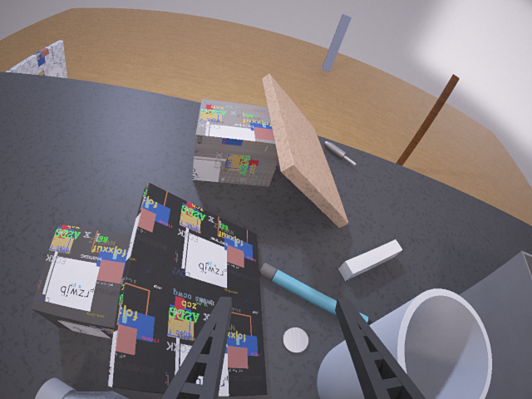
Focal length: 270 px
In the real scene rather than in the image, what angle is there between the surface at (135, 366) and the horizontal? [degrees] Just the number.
30
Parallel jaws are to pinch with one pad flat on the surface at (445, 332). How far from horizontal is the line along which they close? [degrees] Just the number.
1
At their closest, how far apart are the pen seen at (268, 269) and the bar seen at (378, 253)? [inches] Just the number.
1.0
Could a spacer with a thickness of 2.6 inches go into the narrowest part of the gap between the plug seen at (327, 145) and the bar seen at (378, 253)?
Yes.
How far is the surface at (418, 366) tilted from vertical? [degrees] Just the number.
3
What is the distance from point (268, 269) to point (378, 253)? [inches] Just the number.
4.0
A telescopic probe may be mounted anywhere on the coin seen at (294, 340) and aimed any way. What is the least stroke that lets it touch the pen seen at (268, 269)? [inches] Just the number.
0.9
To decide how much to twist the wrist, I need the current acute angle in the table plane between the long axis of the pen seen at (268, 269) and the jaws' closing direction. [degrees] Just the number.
26
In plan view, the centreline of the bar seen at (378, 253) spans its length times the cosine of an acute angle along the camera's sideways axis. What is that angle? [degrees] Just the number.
24
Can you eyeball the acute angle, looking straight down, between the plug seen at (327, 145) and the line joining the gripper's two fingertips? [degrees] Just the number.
40
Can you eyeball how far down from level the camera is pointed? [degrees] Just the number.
47
